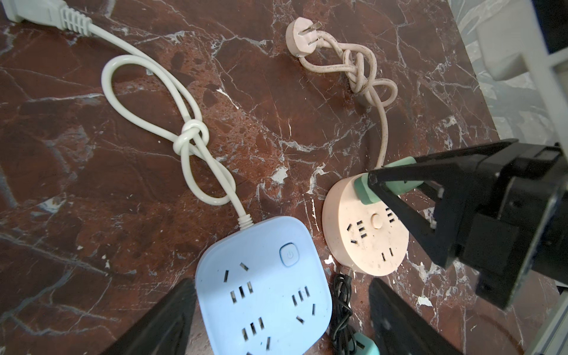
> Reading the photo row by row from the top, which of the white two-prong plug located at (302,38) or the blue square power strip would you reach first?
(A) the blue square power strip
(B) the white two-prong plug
B
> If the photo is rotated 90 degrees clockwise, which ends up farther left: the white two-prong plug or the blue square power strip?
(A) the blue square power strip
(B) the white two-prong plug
A
